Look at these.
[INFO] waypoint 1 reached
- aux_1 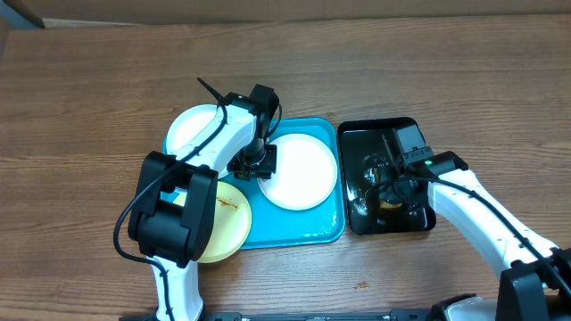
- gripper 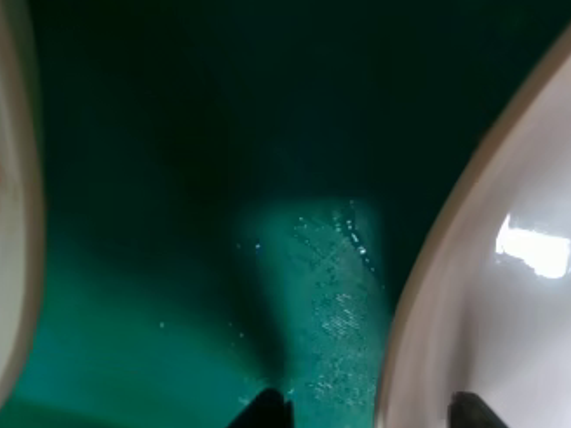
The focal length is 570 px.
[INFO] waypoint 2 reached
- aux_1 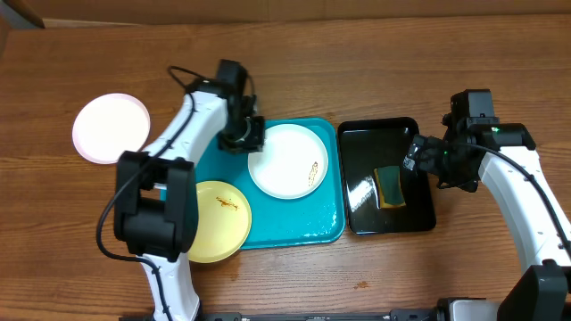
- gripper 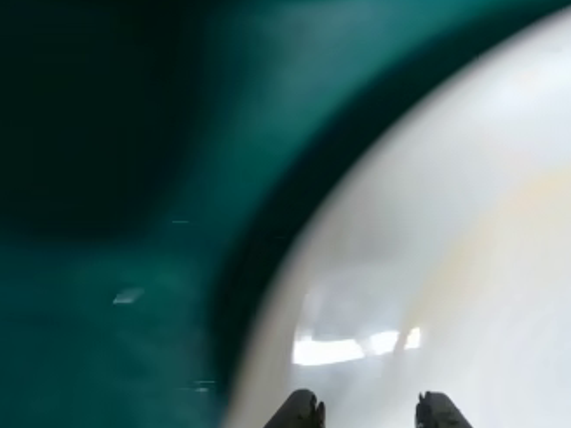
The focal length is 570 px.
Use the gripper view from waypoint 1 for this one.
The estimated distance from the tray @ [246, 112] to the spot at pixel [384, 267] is 3.1cm.
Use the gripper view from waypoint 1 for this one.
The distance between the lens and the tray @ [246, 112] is 7.5cm.
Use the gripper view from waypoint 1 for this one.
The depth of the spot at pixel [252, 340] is 9.8cm.
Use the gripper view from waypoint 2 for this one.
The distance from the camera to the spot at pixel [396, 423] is 13.4cm.
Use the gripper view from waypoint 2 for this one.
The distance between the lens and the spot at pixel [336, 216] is 11.3cm.
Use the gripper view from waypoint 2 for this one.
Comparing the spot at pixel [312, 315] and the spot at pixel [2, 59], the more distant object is the spot at pixel [312, 315].
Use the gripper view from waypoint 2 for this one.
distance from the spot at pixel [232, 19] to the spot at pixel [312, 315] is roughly 6.1cm
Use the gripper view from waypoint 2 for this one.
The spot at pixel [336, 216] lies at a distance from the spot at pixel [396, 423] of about 5.7cm.
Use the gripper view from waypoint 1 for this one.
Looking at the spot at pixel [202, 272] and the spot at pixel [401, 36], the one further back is the spot at pixel [202, 272].
